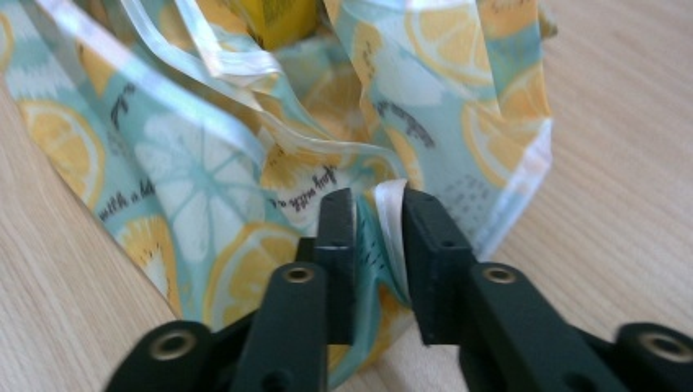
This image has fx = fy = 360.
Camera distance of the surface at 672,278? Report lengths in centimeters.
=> roughly 13.7 cm
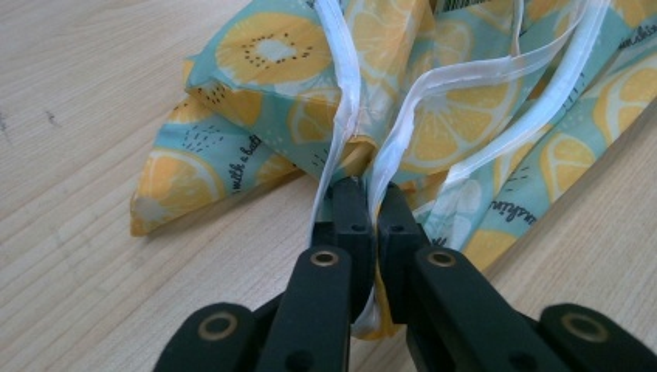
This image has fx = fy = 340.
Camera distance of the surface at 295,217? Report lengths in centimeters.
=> roughly 13.8 cm
